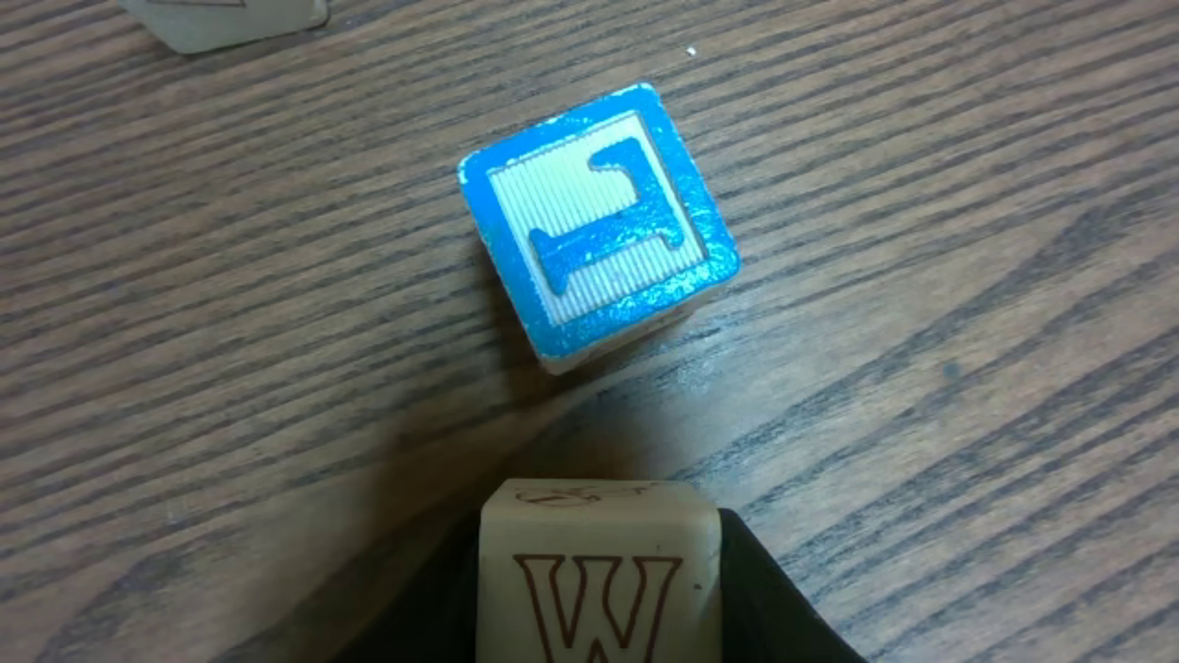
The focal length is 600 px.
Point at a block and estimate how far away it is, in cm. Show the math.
Position in the image: (608, 240)
Edges: (497, 272), (700, 176)
Apparent span = sqrt((700 - 497)**2 + (272 - 176)**2) = 225 px
True span ~ 2.9 cm
Distance = focal length * true span / apparent span = 600 * 2.9 / 225 = 7.7 cm
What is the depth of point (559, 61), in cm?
11.3
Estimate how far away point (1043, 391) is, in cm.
10.7
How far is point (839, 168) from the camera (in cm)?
11.2
